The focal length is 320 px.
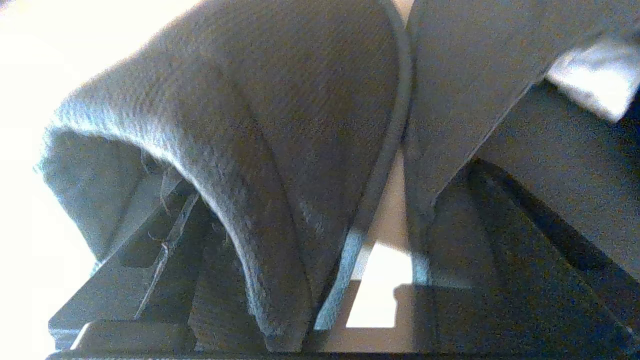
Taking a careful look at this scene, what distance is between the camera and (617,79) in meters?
0.112

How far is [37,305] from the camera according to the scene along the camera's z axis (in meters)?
0.169
